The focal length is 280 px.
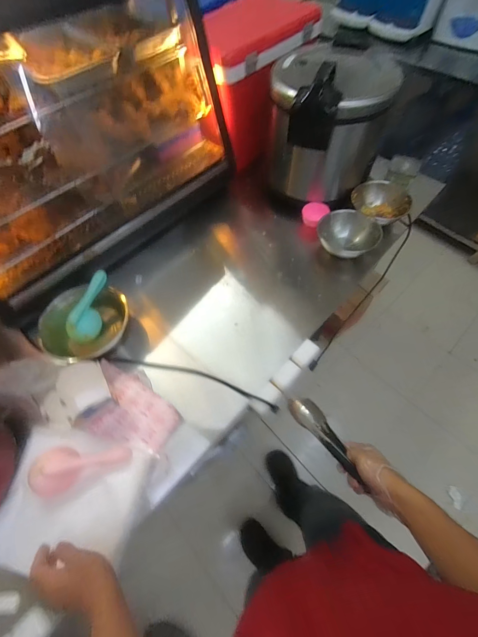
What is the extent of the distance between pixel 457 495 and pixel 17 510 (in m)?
1.614

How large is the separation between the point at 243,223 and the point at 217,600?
5.115 feet

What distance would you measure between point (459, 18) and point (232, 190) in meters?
1.368

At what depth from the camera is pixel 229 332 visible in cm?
84.4

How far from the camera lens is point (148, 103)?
83.1 cm

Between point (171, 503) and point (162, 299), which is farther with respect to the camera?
point (171, 503)

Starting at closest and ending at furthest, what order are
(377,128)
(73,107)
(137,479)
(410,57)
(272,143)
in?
(137,479)
(73,107)
(377,128)
(272,143)
(410,57)

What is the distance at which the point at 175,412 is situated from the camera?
0.693 m

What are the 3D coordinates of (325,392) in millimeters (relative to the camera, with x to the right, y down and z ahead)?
(484, 417, 1576)

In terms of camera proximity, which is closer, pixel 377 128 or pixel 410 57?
pixel 377 128

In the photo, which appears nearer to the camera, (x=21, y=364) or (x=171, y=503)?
(x=21, y=364)

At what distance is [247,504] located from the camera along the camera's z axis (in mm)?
1274

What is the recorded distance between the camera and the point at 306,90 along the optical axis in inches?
27.42

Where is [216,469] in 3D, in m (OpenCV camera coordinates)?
(-0.107, 0.728, 1.352)

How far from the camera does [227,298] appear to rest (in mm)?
867

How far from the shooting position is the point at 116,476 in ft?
2.007

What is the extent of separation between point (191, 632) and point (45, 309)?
1302 mm

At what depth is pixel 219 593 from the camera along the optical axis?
1127mm

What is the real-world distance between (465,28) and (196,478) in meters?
2.490

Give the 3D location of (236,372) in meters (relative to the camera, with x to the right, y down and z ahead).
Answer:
(-0.006, 0.157, 0.824)

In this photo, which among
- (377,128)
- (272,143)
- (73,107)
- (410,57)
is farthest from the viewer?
(410,57)

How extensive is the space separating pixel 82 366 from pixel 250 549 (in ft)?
3.535

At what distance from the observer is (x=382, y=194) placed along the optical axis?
966 mm
